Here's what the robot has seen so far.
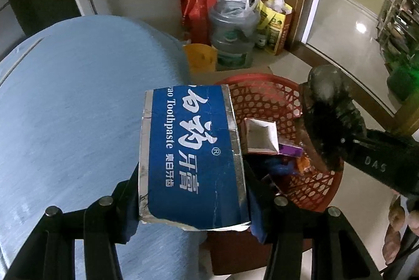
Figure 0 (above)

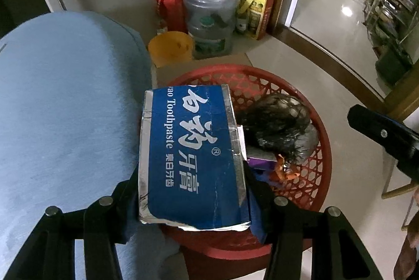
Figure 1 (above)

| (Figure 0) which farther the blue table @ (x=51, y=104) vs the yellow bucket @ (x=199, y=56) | the yellow bucket |
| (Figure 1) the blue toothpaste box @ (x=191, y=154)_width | 0.05 metres |
